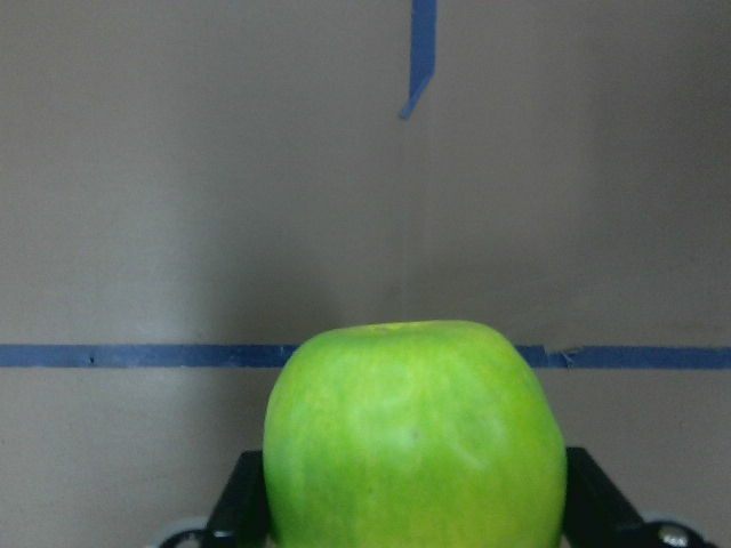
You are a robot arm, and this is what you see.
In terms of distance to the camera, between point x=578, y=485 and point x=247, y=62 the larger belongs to point x=247, y=62.
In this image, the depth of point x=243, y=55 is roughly 21.1 cm.
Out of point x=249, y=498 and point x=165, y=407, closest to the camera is point x=249, y=498.
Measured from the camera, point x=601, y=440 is 22.6 cm away.
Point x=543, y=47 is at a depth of 20.9 cm.
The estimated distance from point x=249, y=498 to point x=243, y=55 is 16.6 cm.
